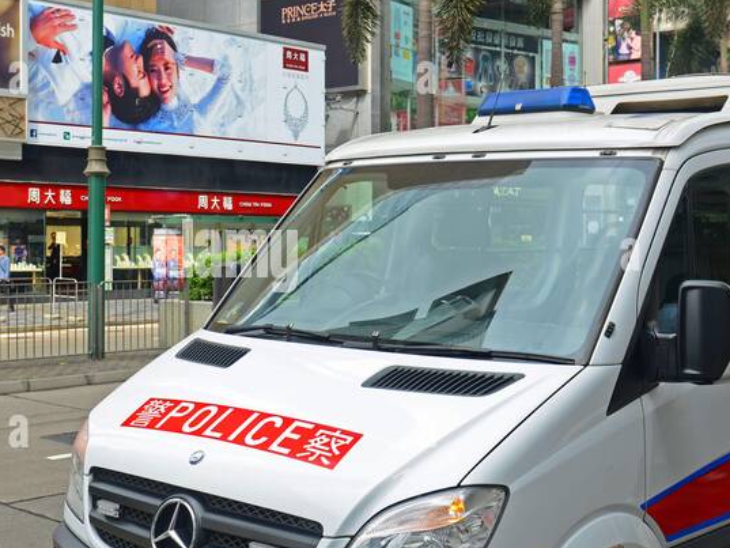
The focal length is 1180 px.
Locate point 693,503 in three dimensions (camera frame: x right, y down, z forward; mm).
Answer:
(1110, 787, 4167)

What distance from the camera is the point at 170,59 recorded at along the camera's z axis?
40890 millimetres

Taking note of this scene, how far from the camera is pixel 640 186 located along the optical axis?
14.0 ft

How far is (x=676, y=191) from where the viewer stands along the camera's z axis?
14.1ft

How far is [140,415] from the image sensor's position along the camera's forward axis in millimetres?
3968

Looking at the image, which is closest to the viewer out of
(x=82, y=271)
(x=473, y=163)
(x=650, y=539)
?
(x=650, y=539)

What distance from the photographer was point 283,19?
51331 mm

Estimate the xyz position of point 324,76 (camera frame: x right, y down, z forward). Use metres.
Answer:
(-1.71, -7.92, 48.07)

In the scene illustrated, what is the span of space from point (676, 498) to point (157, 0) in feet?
174

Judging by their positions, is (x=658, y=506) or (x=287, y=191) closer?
(x=658, y=506)

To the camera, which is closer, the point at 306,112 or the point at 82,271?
the point at 82,271

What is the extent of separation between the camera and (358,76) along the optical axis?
1964 inches

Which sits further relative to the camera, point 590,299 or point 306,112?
point 306,112

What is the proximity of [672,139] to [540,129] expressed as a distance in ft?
1.80

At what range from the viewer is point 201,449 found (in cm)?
363

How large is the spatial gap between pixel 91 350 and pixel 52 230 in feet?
72.0

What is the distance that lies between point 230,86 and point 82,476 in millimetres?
40043

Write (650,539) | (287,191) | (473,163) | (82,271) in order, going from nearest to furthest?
(650,539), (473,163), (82,271), (287,191)

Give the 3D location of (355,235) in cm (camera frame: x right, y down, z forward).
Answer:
(-5, -15, 482)

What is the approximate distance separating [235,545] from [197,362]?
3.32 ft

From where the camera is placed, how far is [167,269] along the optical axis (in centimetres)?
2806

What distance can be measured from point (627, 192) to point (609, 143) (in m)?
0.23

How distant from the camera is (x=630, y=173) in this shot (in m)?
4.34
